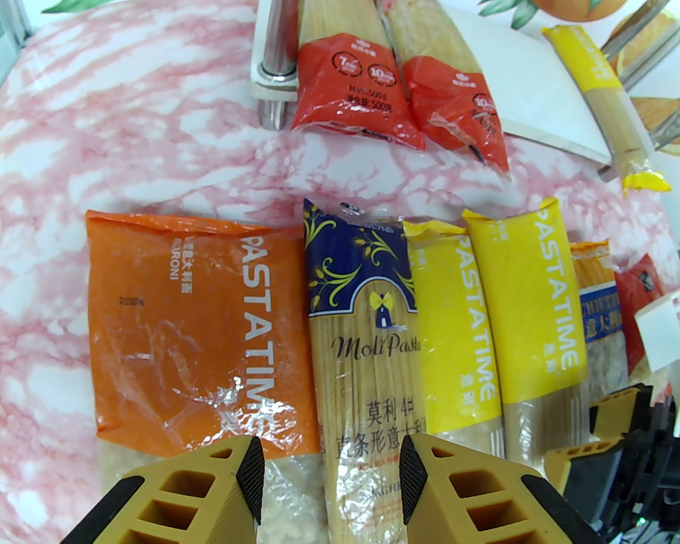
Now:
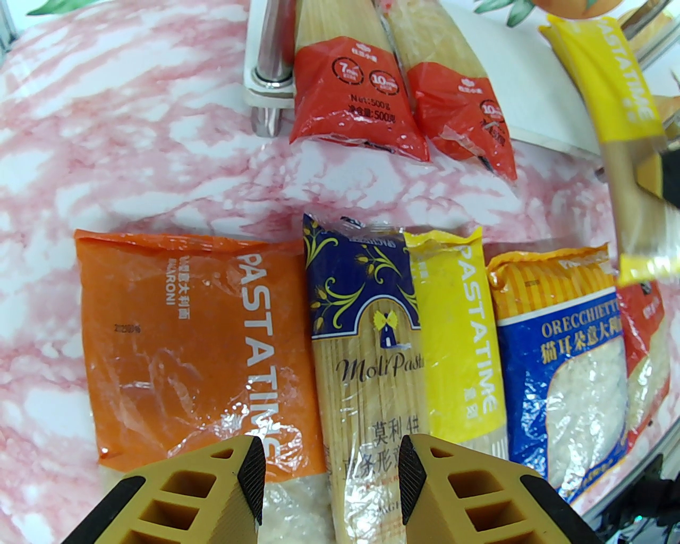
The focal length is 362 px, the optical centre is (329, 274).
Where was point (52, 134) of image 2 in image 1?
[66, 124]
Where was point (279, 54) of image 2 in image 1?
[283, 50]
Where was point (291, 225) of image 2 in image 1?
[294, 212]
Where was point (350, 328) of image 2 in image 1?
[346, 306]
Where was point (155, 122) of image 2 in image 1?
[166, 115]
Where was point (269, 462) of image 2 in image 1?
[263, 439]
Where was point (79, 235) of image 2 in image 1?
[90, 214]
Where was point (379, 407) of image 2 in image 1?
[373, 386]
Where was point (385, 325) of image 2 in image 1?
[381, 306]
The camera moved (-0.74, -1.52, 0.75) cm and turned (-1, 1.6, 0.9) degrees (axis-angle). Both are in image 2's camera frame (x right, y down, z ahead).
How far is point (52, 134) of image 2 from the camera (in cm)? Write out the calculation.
In image 1: (66, 124)
Lens distortion: too large to triangulate
Depth by eye ≈ 23.0 cm
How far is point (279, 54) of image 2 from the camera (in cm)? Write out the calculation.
In image 1: (283, 50)
Lens distortion: too large to triangulate
Depth by eye ≈ 18.0 cm
